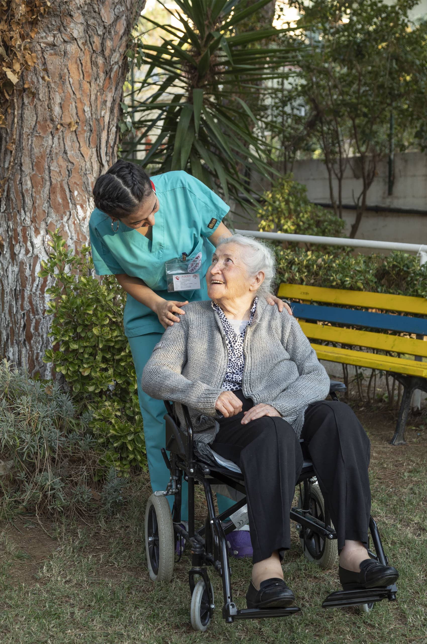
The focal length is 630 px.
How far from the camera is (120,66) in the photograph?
3959mm

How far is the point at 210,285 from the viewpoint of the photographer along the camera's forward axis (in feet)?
8.64

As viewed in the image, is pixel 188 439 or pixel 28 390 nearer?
pixel 188 439

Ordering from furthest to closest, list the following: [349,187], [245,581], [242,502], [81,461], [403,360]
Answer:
[349,187], [403,360], [81,461], [245,581], [242,502]

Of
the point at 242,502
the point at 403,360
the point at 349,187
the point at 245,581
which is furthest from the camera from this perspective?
the point at 349,187

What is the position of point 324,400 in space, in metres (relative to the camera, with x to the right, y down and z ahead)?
(0.44, 0.31, 2.49)

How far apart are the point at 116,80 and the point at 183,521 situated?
270 centimetres

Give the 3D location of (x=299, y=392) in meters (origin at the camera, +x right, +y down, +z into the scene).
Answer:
(0.33, 0.27, 2.43)

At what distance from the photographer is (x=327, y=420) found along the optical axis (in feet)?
7.58

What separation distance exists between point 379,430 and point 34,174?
2.83m

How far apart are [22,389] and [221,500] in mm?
1199

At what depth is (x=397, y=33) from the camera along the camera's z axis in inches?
299

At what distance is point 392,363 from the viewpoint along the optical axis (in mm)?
3934

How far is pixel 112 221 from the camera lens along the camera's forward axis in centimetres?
269

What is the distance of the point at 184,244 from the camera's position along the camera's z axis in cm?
287

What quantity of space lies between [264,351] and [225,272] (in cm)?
37

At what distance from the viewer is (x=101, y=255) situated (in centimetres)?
294

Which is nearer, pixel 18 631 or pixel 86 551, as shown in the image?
pixel 18 631

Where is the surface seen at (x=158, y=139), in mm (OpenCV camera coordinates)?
(-426, -1419, 4941)

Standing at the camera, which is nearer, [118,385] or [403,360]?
[118,385]

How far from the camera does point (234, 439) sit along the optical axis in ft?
7.68

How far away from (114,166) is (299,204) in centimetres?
440

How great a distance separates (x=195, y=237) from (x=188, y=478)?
1129 mm
